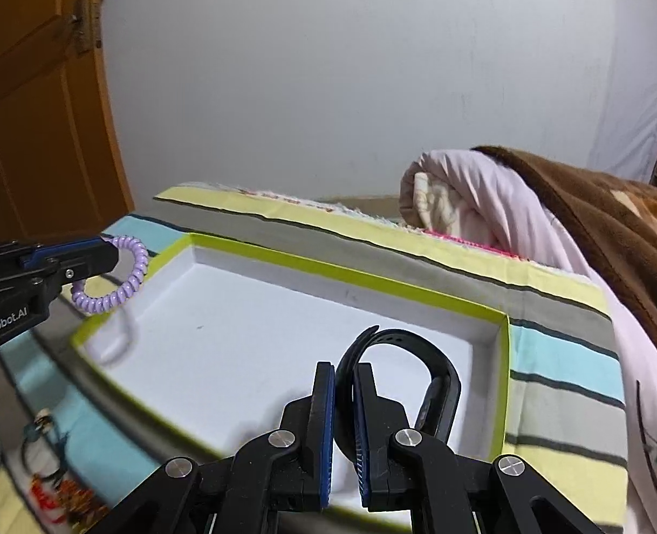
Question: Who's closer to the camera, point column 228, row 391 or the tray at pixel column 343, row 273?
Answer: That's point column 228, row 391.

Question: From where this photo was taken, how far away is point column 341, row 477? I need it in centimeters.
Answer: It's about 15.1 cm away.

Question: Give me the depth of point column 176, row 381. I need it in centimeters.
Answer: Close to 19.8 cm.

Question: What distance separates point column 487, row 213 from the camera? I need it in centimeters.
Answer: About 46.3 cm.

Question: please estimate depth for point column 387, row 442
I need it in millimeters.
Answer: Looks like 74 mm.

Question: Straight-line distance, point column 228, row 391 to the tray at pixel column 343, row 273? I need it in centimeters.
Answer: Somewhere around 11.7 cm.

